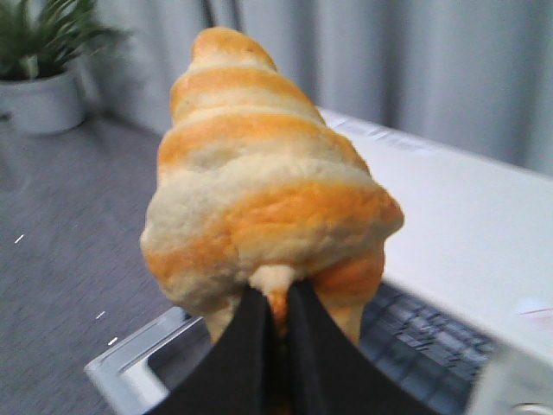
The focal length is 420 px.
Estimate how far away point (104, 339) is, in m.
0.471
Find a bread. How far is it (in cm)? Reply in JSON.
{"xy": [259, 190], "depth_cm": 11.3}
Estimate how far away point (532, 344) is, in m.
0.229
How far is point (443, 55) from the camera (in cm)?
46.8
